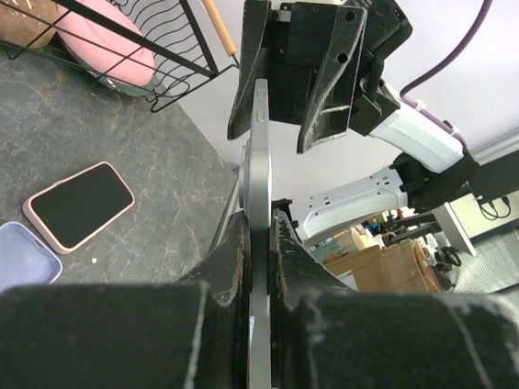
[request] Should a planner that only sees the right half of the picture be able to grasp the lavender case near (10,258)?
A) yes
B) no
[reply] B)
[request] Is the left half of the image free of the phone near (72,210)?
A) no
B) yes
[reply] A)
